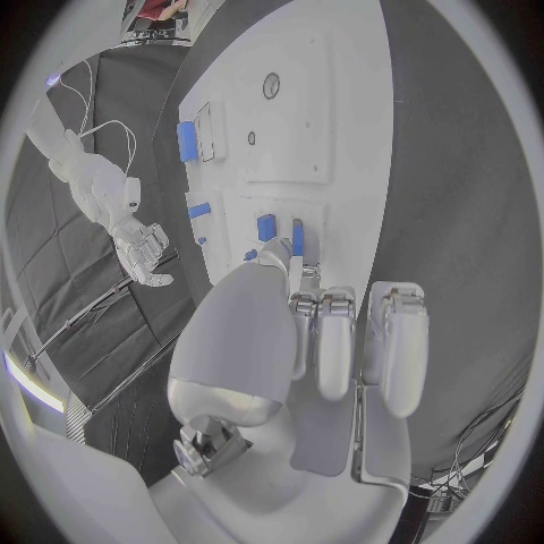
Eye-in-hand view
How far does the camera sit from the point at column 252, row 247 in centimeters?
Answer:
roughly 23.2 cm
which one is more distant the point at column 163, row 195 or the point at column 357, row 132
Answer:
the point at column 163, row 195
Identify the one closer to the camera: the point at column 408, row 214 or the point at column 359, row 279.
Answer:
the point at column 408, row 214
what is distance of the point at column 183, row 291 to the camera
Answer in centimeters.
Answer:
roughly 113.4 cm
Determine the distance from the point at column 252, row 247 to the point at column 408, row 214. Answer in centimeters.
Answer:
roughly 20.0 cm
